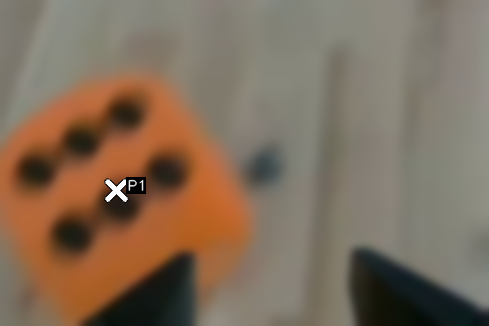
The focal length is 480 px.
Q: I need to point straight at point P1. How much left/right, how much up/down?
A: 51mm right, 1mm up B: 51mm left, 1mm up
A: B
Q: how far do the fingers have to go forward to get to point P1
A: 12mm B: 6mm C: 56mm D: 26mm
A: C
